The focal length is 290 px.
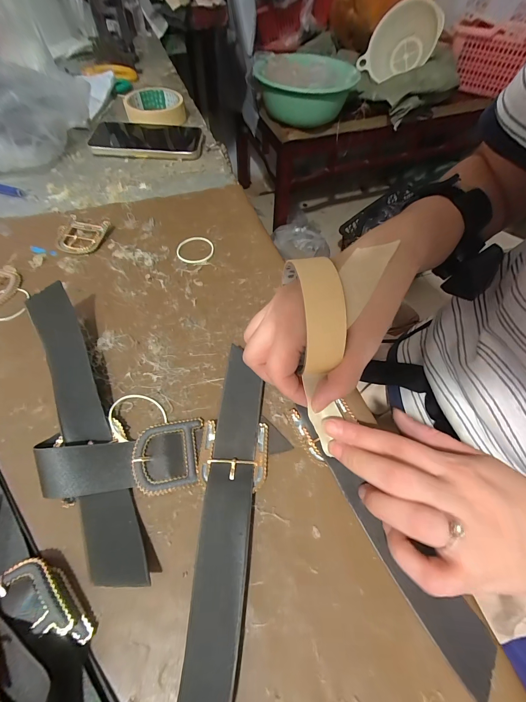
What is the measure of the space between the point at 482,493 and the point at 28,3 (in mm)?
1010

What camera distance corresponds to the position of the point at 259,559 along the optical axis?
0.18 meters

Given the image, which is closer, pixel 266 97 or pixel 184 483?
pixel 184 483

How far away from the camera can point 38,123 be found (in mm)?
369

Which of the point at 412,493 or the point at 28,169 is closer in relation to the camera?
the point at 412,493

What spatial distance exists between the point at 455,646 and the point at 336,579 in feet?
0.22

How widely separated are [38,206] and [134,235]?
0.14 metres

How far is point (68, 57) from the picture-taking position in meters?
0.62

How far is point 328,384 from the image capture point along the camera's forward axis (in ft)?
0.66

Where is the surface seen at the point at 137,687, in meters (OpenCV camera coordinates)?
(-0.066, 0.177, 0.153)

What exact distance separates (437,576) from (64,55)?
1.02 meters

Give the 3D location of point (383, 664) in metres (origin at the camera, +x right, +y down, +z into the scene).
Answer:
(0.066, 0.171, 0.159)

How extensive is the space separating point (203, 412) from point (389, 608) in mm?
170

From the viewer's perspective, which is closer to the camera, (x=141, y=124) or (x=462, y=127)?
(x=141, y=124)

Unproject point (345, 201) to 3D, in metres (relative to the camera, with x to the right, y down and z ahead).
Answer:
(0.446, -0.808, 1.569)

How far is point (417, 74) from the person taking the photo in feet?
3.04

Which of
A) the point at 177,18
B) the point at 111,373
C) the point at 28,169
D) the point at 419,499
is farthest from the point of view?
the point at 177,18

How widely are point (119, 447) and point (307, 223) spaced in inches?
55.54

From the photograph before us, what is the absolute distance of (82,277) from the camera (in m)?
0.30

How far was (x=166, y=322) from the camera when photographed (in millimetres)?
275

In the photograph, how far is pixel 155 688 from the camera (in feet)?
0.50

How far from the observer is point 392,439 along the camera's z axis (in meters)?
0.20

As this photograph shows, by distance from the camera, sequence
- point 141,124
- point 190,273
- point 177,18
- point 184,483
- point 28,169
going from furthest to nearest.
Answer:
point 177,18 > point 141,124 > point 28,169 > point 190,273 > point 184,483
